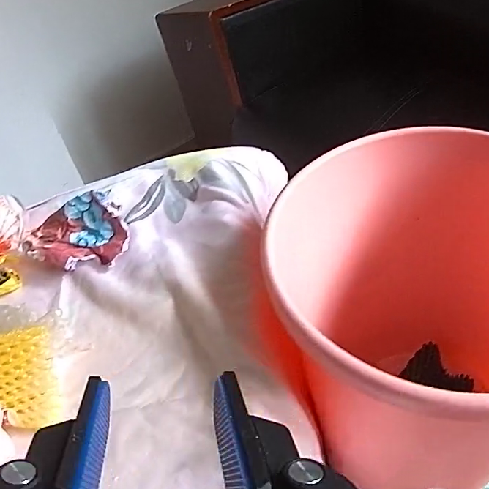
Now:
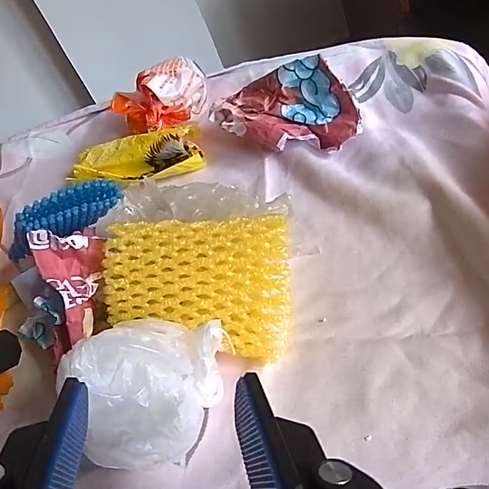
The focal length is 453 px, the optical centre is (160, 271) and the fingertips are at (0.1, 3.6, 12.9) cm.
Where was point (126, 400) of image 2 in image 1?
out of view
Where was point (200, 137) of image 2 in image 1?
[17, 263]
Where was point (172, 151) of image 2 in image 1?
out of view
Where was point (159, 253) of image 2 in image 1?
out of view
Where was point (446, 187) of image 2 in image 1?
[186, 285]
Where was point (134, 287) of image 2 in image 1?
out of view
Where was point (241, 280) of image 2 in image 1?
[19, 374]
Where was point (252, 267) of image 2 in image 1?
[25, 364]
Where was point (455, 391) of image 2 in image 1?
[180, 439]
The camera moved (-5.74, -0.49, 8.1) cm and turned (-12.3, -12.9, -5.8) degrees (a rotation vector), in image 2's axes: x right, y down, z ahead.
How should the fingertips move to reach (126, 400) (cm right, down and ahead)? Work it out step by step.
Match in image 1: out of view, so can't triangulate
Depth by eye ≈ 14.2 cm
Right of the camera ≈ -1.1 cm
Down from the camera ≈ 4.2 cm
From the fingertips = (right, down, depth) − fingertips = (-1.1, 4.2, 14.2) − (0.1, 3.6, 12.9) = (-1.2, 0.6, 1.3) cm
Would the fingertips close on that exact spot? maybe
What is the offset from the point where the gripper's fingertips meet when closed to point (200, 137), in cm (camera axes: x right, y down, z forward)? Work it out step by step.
Match in image 1: (17, 263)
Lens distortion: too large to triangulate
Depth by eye ≈ 30.5 cm
Right of the camera ≈ 2.8 cm
Down from the camera ≈ -9.3 cm
From the fingertips = (right, down, depth) − fingertips = (2.8, -9.3, 30.5) − (0.1, 3.6, 12.9) = (2.7, -12.9, 17.6) cm
Would the fingertips close on that exact spot? no
